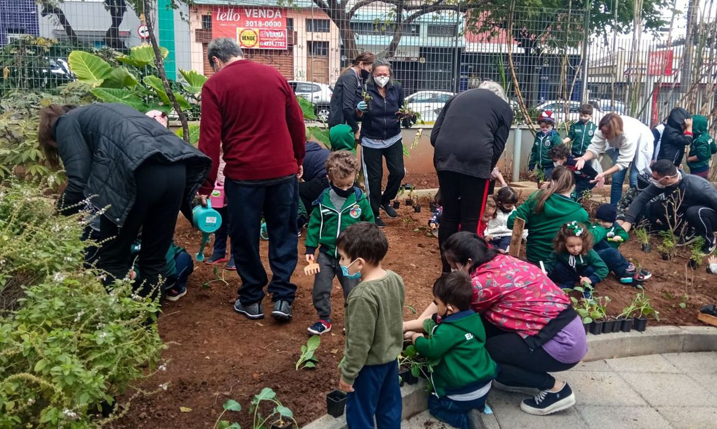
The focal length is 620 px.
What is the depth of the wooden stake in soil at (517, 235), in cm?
584.8
